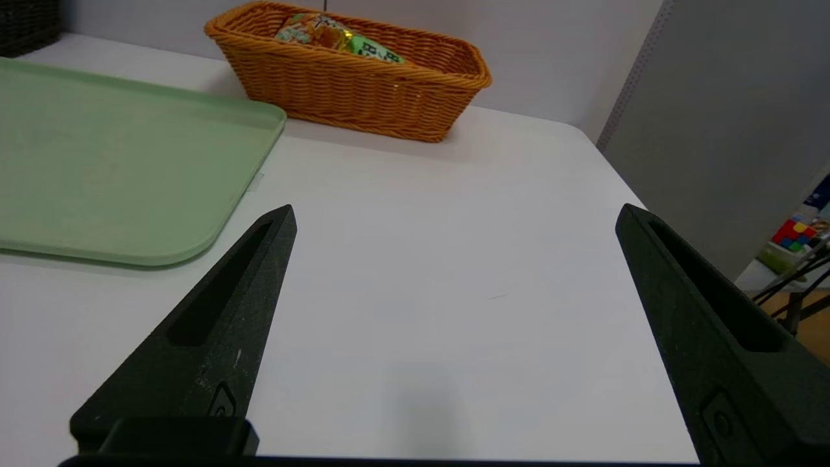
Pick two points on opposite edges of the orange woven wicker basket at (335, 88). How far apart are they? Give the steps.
Actual span ≈ 25.4 cm
Edge pixels: (220, 47), (473, 96)
Span in the image = √((473 − 220)² + (96 − 47)²) = 258 px
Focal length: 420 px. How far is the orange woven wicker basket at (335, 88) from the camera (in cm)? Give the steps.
Distance from the camera = focal length × actual span ÷ span in the image = 420 × 25.4 ÷ 258 = 41.3 cm
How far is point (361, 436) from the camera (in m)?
0.20
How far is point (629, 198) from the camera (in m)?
0.47
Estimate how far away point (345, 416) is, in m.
0.20
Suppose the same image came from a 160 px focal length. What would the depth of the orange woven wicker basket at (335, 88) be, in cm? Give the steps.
Distance from the camera = focal length × actual span ÷ span in the image = 160 × 25.4 ÷ 258 = 15.8 cm
